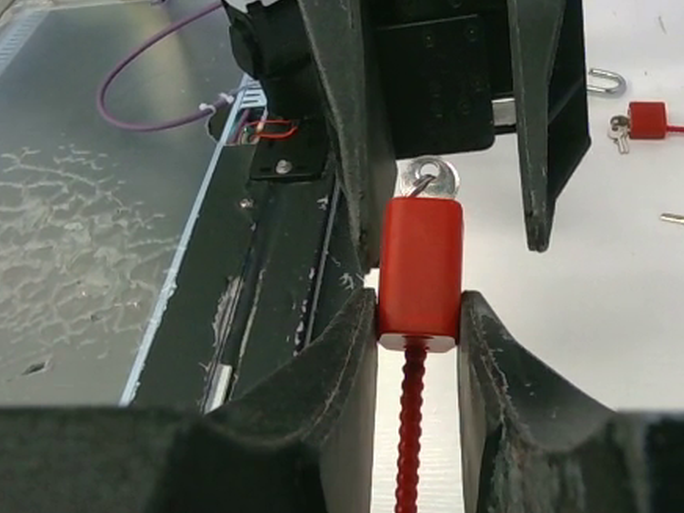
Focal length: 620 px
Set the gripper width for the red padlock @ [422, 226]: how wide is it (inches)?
approx. 0.7 in

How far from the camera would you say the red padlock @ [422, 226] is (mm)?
approx. 132 mm

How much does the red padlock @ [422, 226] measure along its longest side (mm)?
approx. 31 mm

